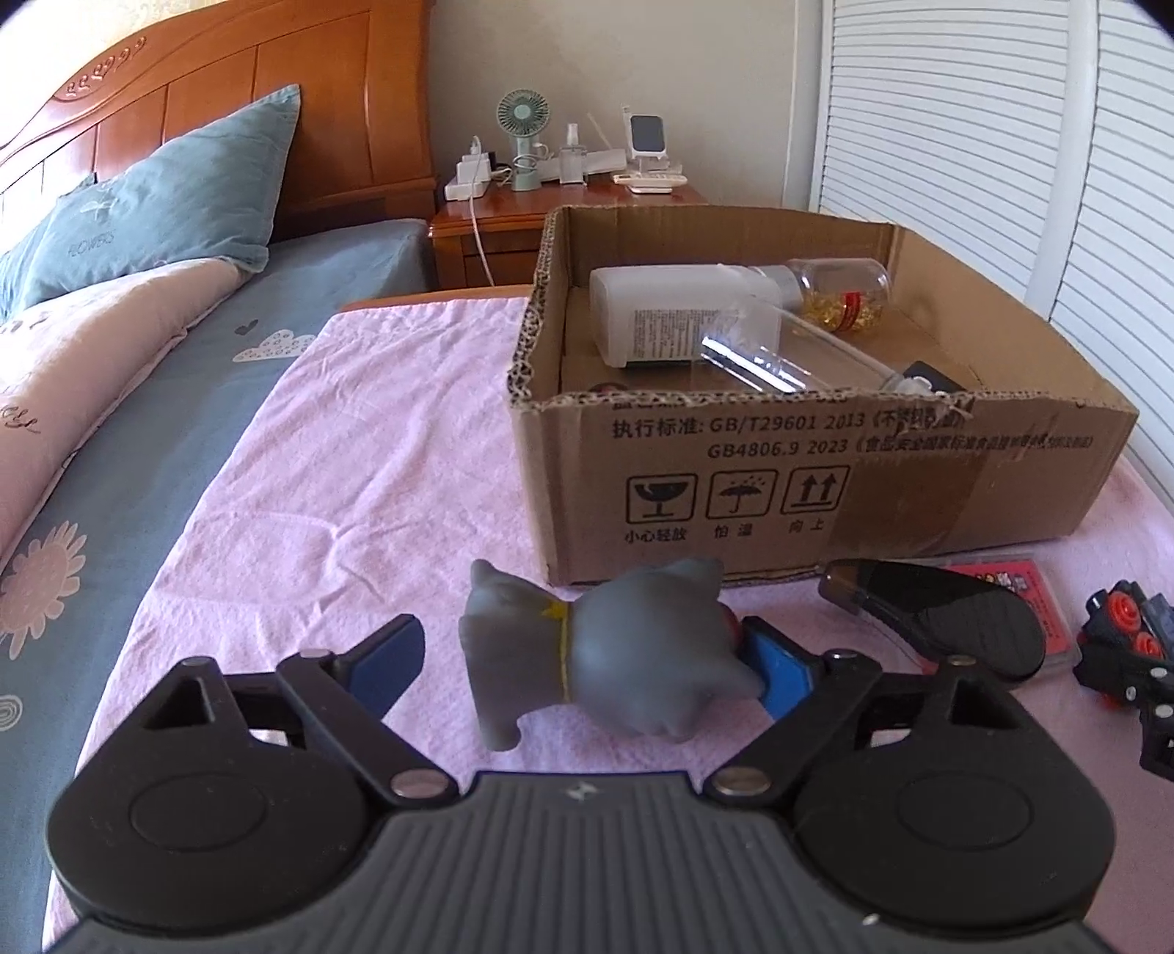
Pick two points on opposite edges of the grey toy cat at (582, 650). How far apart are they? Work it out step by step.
Real size ≈ 6.6 cm
Edge pixels: (464, 657), (740, 642)
Size in the image = √((740 - 464)² + (657 - 642)²) = 276 px
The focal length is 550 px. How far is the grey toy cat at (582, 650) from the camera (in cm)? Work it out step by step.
Distance from the camera = focal length · real size / size in the image = 550 · 6.6 / 276 = 13.2 cm
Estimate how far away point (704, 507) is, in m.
0.16
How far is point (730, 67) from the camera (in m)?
0.91
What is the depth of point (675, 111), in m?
0.99
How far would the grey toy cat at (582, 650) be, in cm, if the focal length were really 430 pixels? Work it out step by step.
Distance from the camera = focal length · real size / size in the image = 430 · 6.6 / 276 = 10.3 cm
